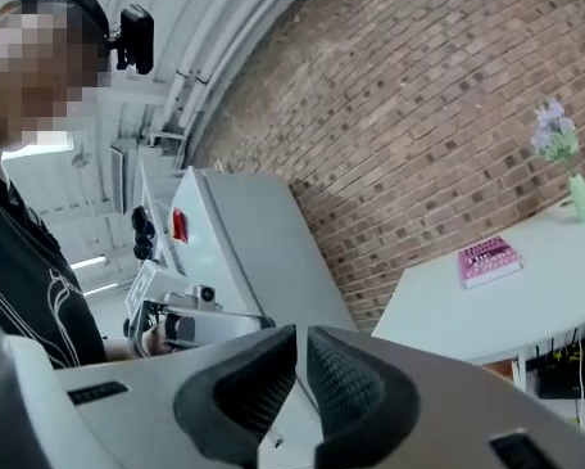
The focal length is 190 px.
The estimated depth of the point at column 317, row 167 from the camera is 43.7 inches.
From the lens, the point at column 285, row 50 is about 40.7 inches away.
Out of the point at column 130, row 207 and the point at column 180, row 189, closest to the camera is the point at column 180, row 189.
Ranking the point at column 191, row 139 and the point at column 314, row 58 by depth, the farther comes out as the point at column 191, row 139.
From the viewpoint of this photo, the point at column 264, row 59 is 45.6 inches away.
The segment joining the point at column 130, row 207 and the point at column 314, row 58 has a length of 122.2 inches.
